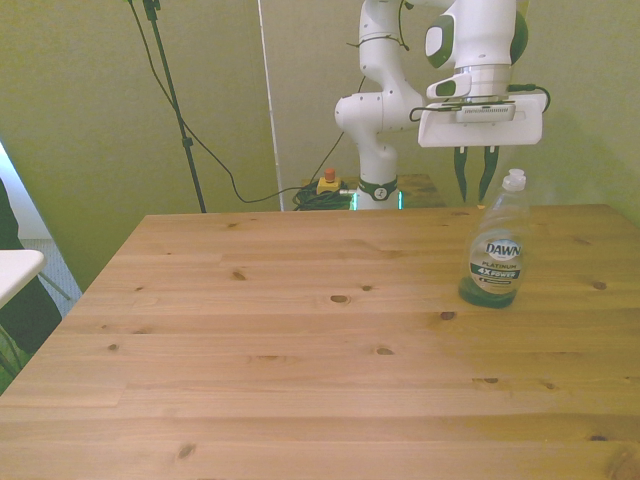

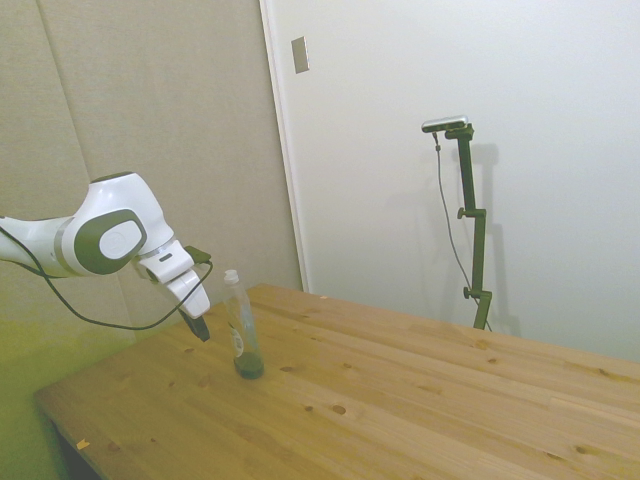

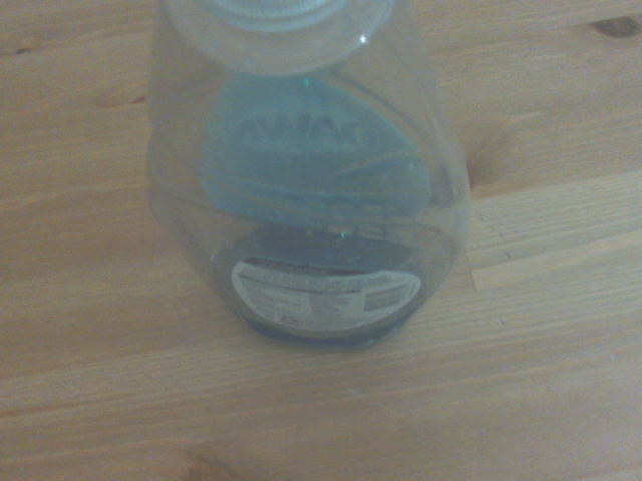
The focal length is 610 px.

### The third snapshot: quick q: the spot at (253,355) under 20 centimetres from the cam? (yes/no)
no

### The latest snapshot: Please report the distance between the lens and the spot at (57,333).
31.0 centimetres.

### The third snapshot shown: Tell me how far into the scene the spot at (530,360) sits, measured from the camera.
It's about 29.6 centimetres away.

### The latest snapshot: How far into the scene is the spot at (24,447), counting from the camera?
That's 29.3 centimetres.

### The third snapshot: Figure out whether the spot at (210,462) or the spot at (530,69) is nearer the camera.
Pretty sure it's the spot at (210,462).

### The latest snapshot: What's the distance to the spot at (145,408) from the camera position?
The depth is 29.6 centimetres.

